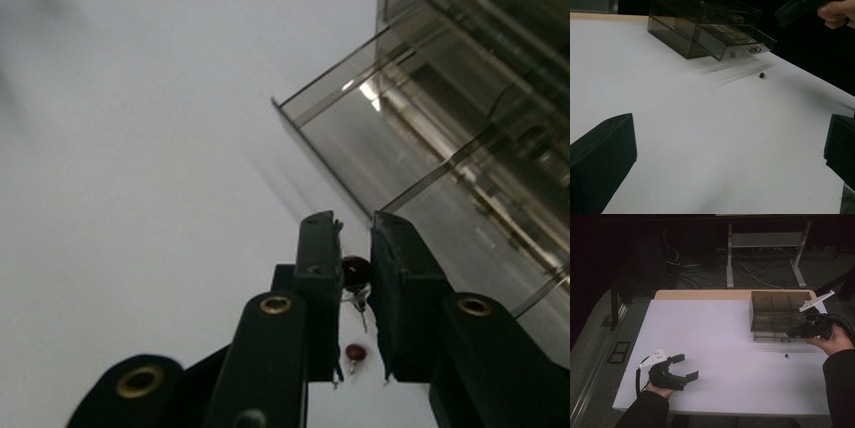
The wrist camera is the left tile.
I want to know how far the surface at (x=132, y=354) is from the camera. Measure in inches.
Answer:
9.1 inches from the camera.
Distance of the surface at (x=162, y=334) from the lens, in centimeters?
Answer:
Estimated at 23.1 centimeters.
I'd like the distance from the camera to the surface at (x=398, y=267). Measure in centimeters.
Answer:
Roughly 7.7 centimeters from the viewpoint.
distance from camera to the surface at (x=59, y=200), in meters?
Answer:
About 0.277 meters.
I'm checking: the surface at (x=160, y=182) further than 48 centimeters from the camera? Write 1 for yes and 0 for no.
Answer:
0
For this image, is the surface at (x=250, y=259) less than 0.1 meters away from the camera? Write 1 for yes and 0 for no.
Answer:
0
